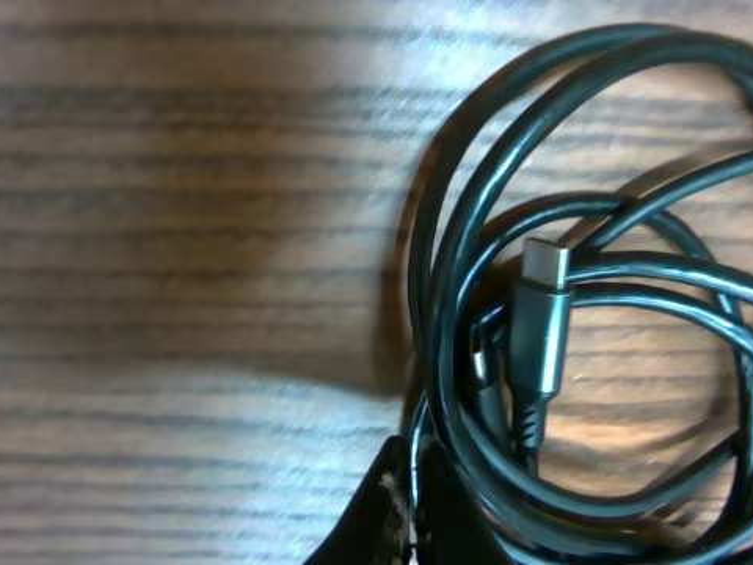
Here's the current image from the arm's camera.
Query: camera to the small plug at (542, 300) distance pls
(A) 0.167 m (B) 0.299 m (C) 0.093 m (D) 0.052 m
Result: C
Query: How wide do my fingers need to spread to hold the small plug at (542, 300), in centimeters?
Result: 1.0 cm.
